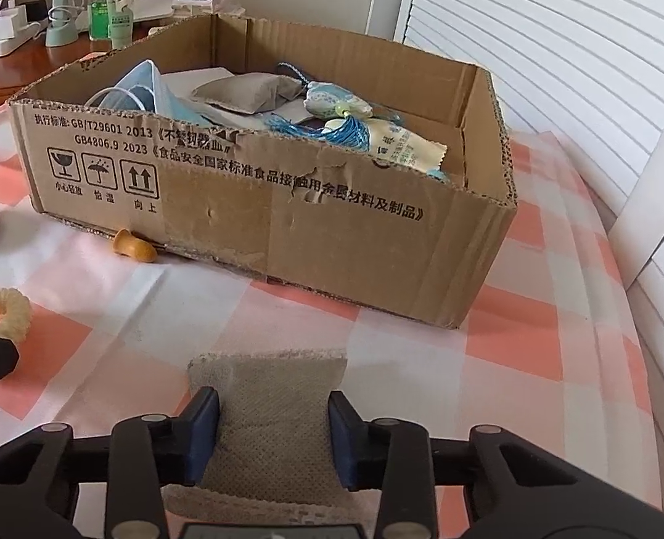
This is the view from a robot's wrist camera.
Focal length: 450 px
distance from camera to the grey-beige fabric pouch at (270, 383)? Answer in inches. -> ~5.2 in
Find the depth of pixel (264, 511). Answer in inches. -> ~4.6 in
Need depth of pixel (574, 392) from the camera. Answer in inches. -> ~8.1 in
Which is nearest the camera out of pixel (313, 174) and pixel (348, 536)? -> Pixel (348, 536)
Distance of pixel (84, 308) from the lens? Answer in inches. -> ~7.7 in
I need to know: is pixel (197, 353) over 10 in from the camera? (yes/no) -> No
Under 5 in from the camera, pixel (533, 225)? (yes/no) -> No
